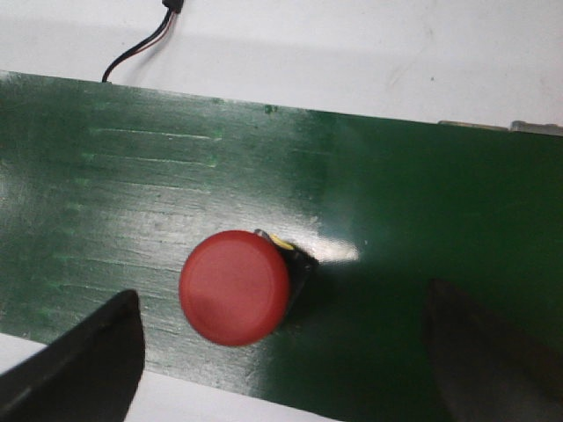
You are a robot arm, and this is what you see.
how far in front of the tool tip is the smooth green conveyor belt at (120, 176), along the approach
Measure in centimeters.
12.9 centimeters
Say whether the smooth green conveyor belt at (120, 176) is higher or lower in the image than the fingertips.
higher
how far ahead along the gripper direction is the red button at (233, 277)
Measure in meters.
0.019 meters
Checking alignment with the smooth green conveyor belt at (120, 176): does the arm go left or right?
left
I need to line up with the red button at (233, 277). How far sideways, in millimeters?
left: 17 millimeters
